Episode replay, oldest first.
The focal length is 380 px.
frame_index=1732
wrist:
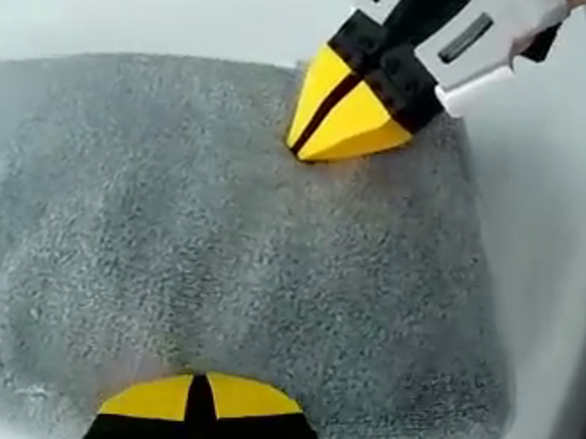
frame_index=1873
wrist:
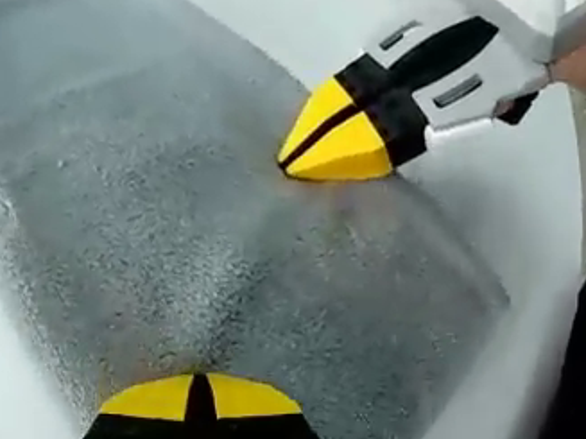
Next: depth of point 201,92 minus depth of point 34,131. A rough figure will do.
around 5cm
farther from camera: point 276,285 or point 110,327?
point 276,285
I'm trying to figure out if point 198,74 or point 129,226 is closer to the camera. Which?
point 129,226
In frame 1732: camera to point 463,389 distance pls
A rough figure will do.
around 14cm
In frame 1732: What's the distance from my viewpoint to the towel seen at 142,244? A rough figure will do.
around 14cm
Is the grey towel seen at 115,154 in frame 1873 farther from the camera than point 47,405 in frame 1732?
yep
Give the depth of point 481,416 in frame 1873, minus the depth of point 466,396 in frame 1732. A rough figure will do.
2cm
